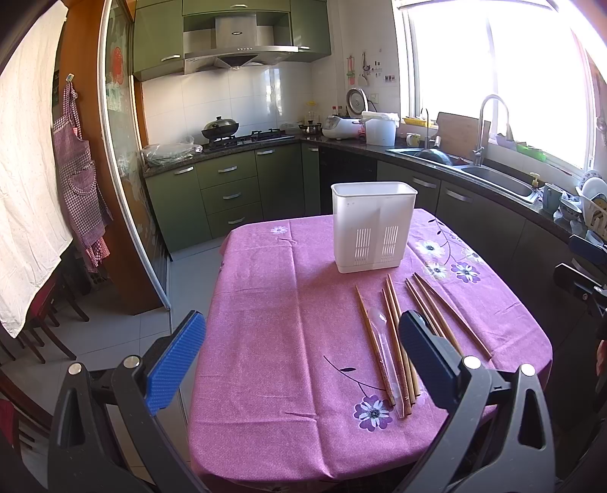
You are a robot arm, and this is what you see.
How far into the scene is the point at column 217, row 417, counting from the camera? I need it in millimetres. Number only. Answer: 216
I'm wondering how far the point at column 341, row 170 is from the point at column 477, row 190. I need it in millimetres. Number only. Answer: 925
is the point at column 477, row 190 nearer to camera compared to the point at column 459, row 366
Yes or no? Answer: No
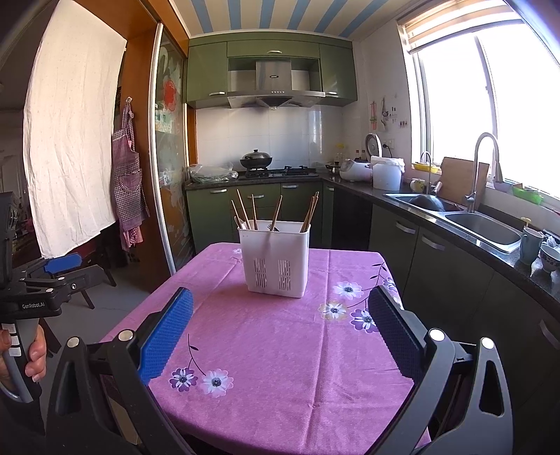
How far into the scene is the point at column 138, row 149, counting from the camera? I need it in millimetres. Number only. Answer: 1162
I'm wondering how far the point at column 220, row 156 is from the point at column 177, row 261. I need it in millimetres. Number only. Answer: 1276
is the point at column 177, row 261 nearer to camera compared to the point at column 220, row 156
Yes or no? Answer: Yes
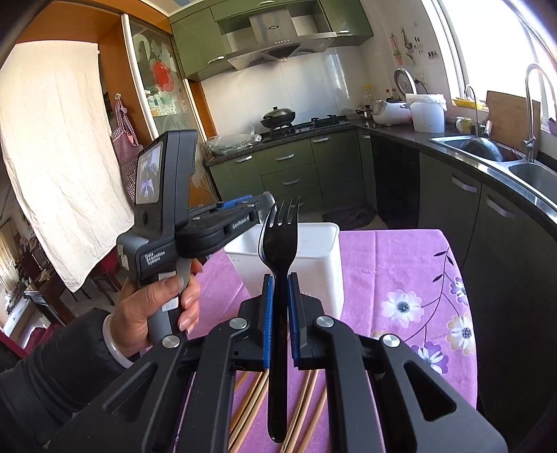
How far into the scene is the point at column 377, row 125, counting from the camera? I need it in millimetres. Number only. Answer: 1269
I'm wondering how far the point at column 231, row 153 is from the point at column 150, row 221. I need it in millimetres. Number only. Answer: 1667
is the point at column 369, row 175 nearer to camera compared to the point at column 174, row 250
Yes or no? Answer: No
